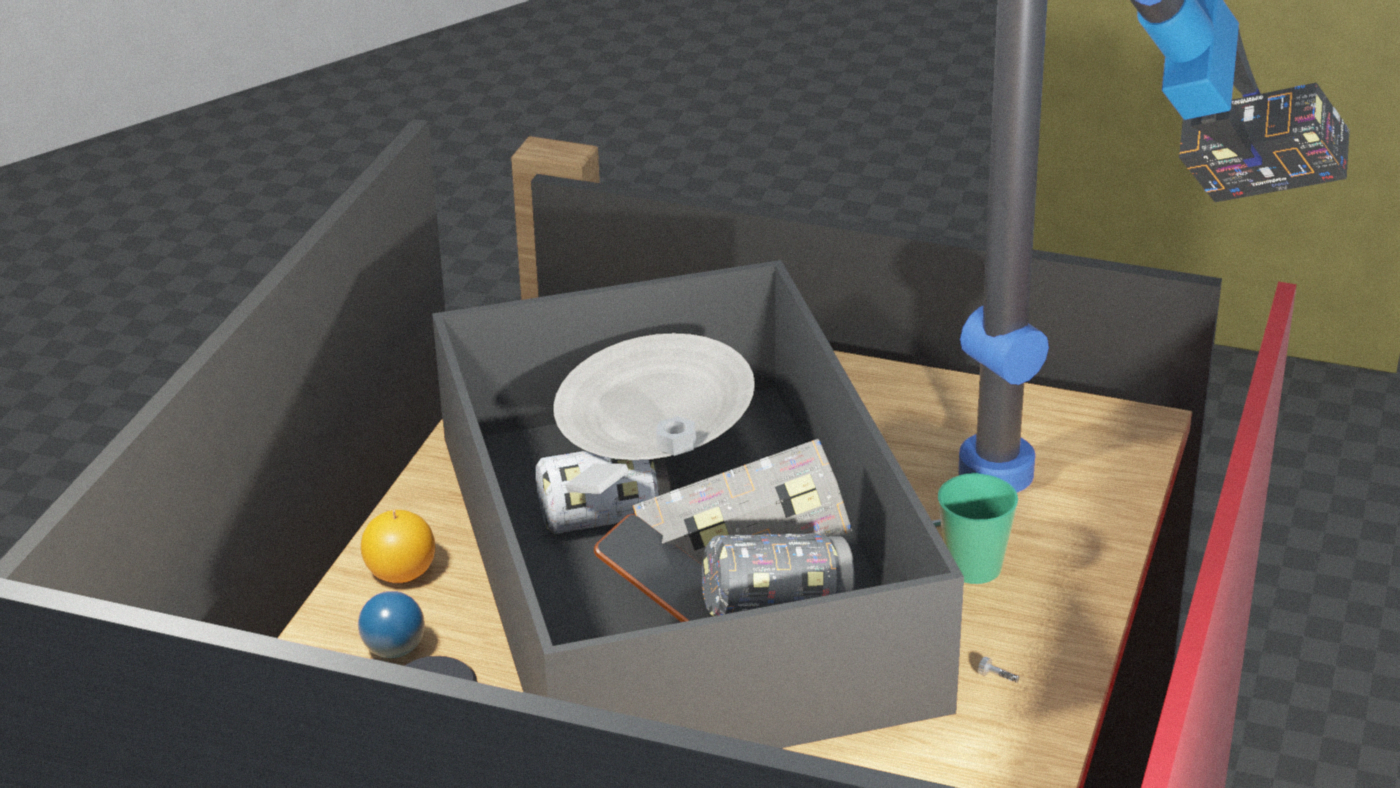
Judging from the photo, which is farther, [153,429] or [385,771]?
[153,429]

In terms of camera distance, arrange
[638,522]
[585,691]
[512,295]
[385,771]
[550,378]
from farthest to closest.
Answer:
[512,295], [550,378], [638,522], [585,691], [385,771]

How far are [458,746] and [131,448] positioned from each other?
0.74m

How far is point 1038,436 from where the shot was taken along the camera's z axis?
2711 millimetres

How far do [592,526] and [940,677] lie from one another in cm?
45.3

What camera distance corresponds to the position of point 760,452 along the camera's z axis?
8.826ft

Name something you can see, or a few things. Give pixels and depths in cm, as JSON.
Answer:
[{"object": "tile", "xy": [596, 478], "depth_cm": 248.8}, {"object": "box", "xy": [753, 502], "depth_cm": 238.0}]

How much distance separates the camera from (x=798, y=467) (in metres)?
2.40

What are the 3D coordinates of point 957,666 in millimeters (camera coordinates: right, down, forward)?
(247, 261, 2292)

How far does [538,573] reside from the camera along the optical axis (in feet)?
8.26

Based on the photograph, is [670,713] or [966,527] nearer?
[670,713]

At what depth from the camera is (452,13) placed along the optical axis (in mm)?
5394

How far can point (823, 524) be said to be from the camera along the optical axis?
2.40 m

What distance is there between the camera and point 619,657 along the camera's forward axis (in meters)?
2.17

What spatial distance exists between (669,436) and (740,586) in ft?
0.89

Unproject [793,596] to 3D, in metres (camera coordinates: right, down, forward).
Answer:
(0.090, 0.194, 2.290)

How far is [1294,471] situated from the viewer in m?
3.94

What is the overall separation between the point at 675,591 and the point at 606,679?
174 millimetres
